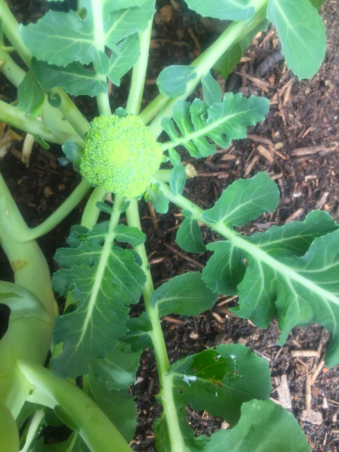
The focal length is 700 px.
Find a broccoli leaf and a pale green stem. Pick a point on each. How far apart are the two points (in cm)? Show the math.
Broccoli leaf: pixel (93, 298), depth ≈ 56.6 cm
Pale green stem: pixel (139, 73), depth ≈ 61.9 cm
Offset in the image plane ≈ 19.8 cm
Depth offset = 61.9 - 56.6 = 5.3 cm
Distance = √(offset in the image plane² + depth offset²) = √(19.8² + 5.3²) = 20.5 cm
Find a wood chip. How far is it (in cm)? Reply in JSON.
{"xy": [184, 256], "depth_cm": 71.2}
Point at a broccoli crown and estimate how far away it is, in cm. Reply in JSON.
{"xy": [120, 155], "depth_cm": 55.9}
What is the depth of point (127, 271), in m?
0.58
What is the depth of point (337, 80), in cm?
71.2
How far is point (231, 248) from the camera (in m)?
0.60
